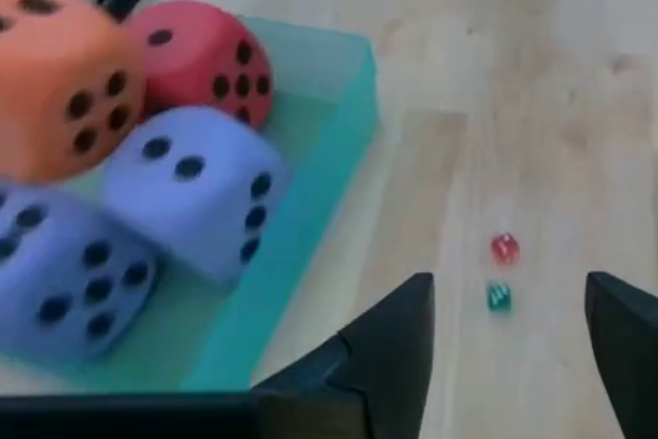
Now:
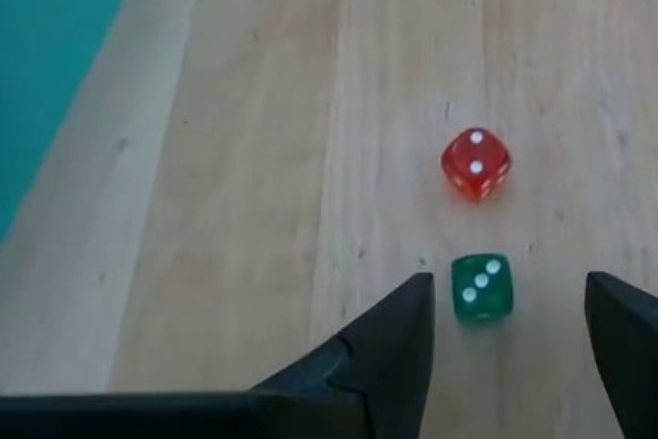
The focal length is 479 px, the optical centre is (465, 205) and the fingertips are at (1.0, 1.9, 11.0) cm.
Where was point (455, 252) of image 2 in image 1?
[490, 284]
